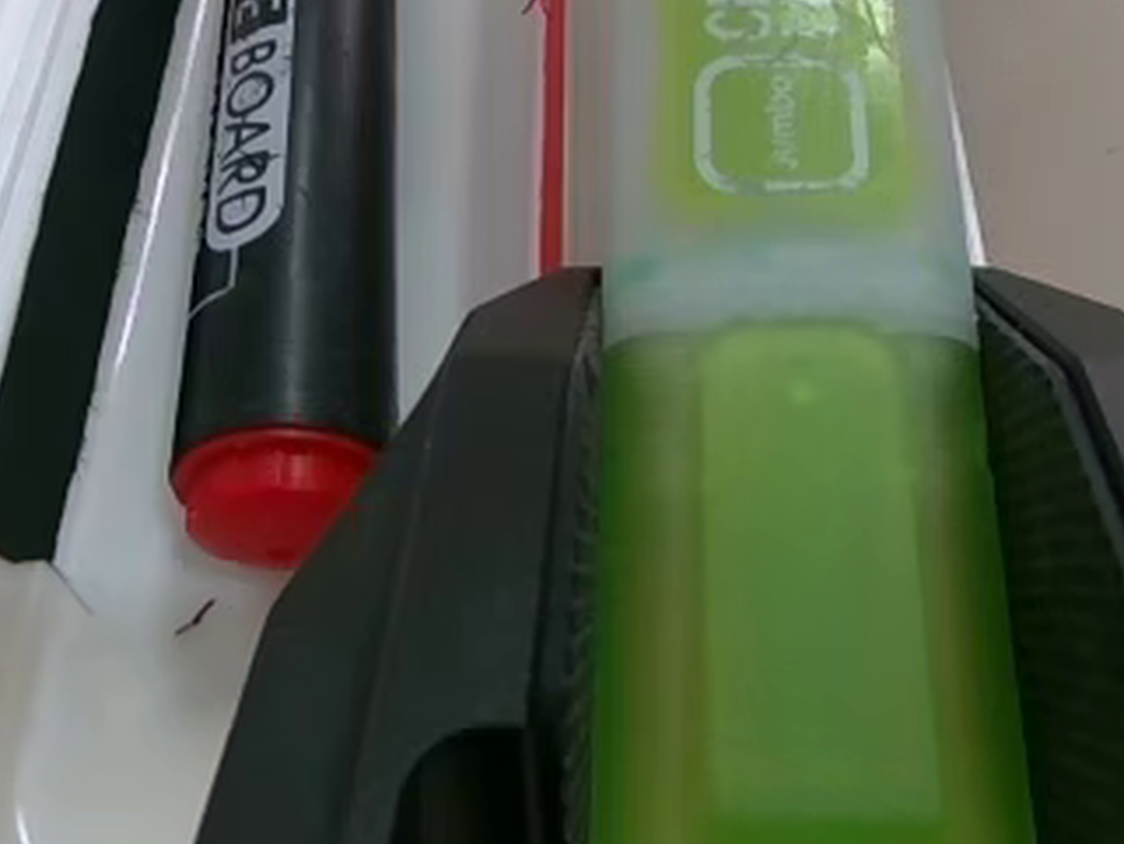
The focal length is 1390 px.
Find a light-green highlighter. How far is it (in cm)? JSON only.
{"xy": [775, 190], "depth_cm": 9.3}
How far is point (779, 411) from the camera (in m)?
0.085
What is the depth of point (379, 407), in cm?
12.3
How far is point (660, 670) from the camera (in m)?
0.078
